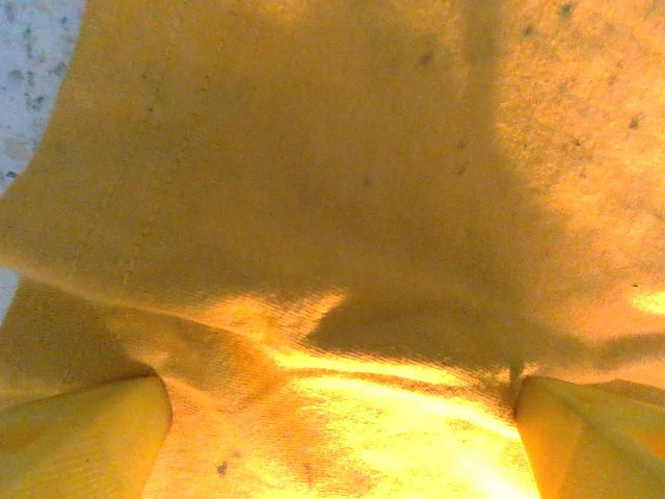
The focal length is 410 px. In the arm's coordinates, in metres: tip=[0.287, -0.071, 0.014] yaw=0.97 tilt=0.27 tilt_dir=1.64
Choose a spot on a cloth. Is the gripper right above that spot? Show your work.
Cloth: pixel (343, 217)
Going straight down, the gripper lands at: (335, 388)
Error right in the picture ≈ 0.003 m
Error up in the picture ≈ 0.041 m
Picture right, in the arm's axes = (cos(yaw), sin(yaw)) = (cos(0.97), sin(0.97)) = (0.565, 0.825)
Picture up, in the arm's axes = (-sin(yaw), cos(yaw)) = (-0.825, 0.565)
Move = error right × picture right + error up × picture up = 0.003 × (0.565, 0.825) + 0.041 × (-0.825, 0.565) = (-0.032, 0.026) m
Goal = tip + move = (0.287, -0.071) + (-0.032, 0.026) = (0.255, -0.045) m
Length of the move = √((-0.032)² + 0.026²) = 0.041 m
Lined up (within 0.02 m)? 0.041 ≥ 0.02, so no
